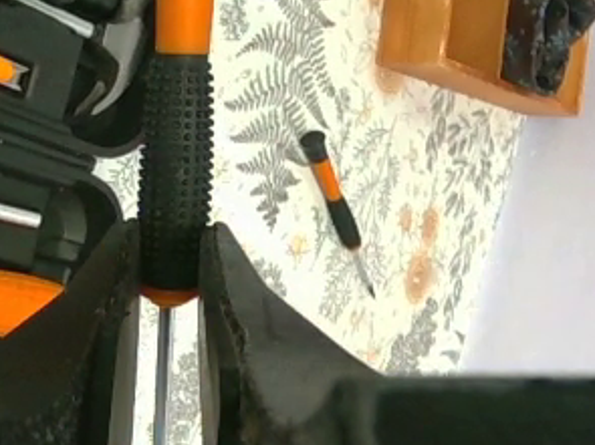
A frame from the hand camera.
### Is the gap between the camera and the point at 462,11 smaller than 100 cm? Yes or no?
Yes

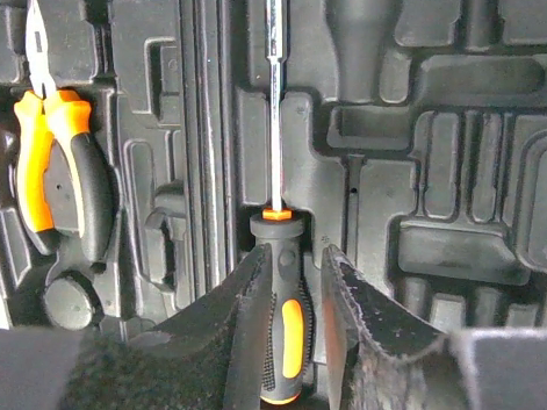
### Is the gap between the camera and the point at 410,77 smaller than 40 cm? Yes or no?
Yes

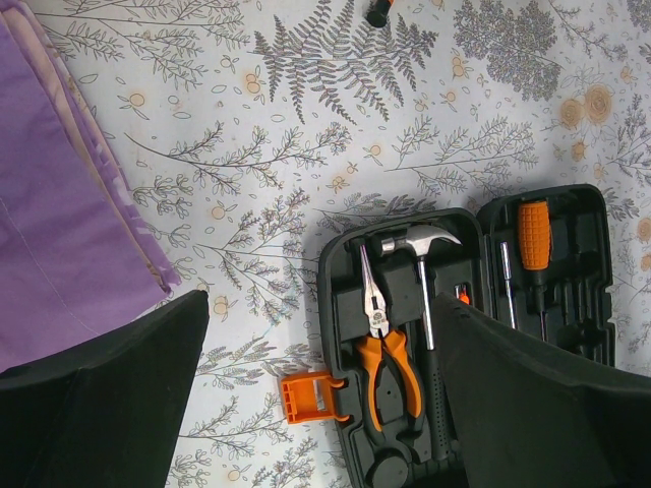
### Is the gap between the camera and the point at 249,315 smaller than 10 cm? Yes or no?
No

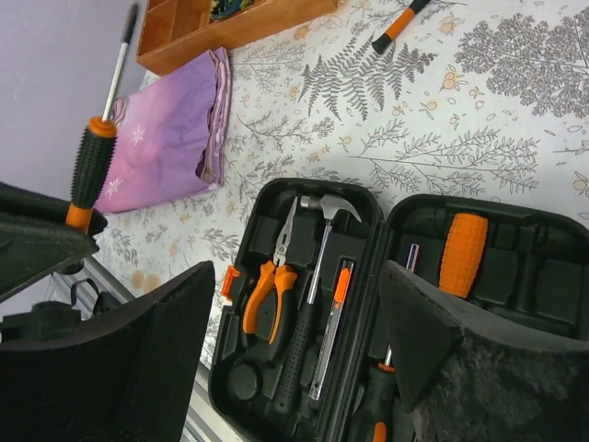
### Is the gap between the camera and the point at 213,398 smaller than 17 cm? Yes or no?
No

